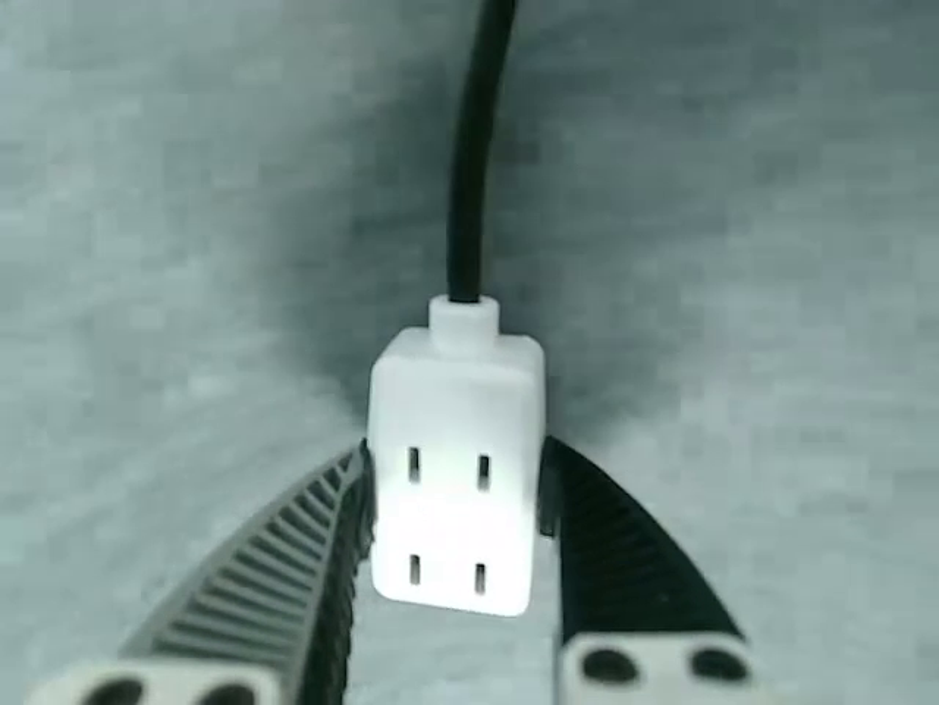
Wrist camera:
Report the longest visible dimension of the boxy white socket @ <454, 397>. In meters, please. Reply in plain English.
The physical length of the boxy white socket @ <454, 397> comes to roughly 0.06 m.
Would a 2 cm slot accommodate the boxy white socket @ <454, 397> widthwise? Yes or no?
No
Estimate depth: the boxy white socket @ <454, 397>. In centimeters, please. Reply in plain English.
The camera is separated from the boxy white socket @ <454, 397> by 11 cm.
